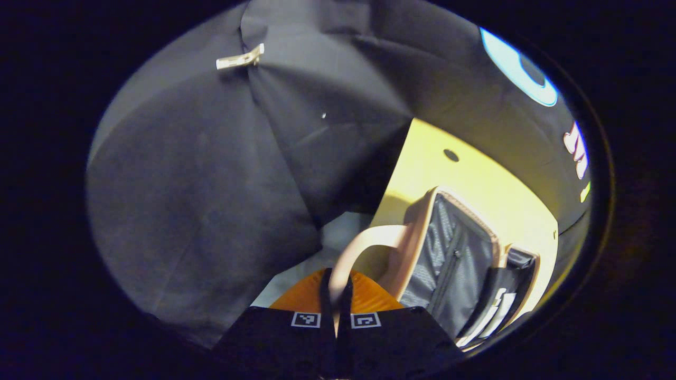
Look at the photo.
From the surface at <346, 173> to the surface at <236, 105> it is 51 centimeters.
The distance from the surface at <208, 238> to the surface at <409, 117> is 75 centimeters.
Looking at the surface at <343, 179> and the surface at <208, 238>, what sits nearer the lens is the surface at <208, 238>.
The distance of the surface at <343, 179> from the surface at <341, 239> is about 50 centimeters.
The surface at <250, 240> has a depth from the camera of 48 centimeters.
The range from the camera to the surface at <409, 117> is 50 centimeters.
